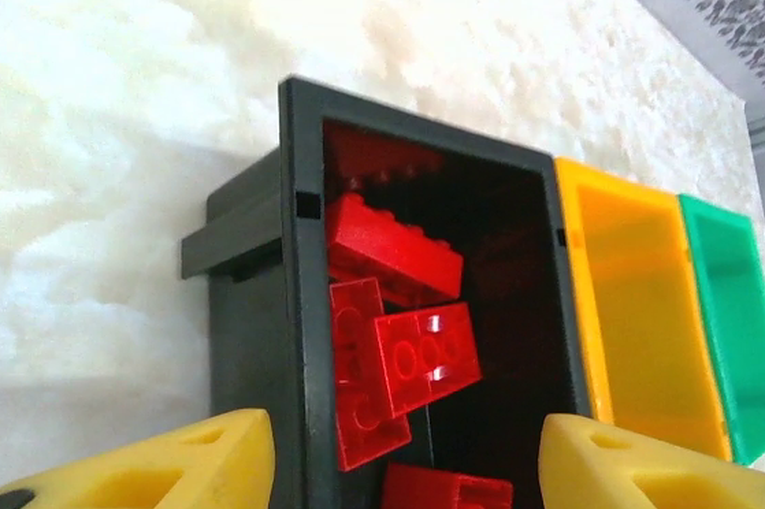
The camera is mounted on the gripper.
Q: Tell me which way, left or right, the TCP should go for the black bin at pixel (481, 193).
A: Right
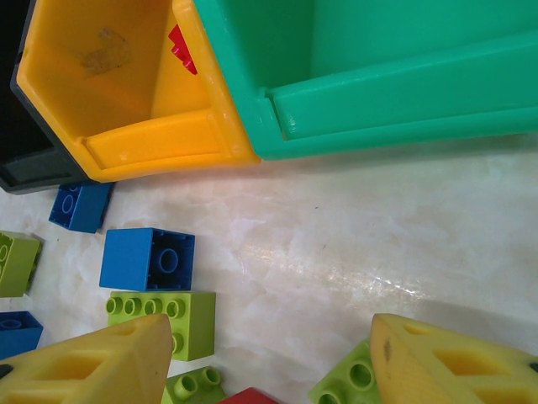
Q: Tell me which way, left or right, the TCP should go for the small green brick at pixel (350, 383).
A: Right
